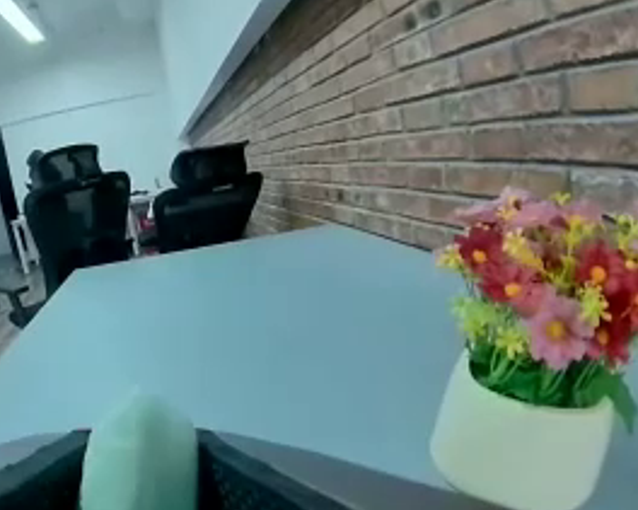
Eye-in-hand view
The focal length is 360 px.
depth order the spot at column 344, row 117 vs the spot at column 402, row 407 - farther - the spot at column 344, row 117
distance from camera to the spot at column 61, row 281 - 1.152 m
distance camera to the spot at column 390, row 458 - 0.292 m
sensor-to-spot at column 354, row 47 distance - 0.871 m
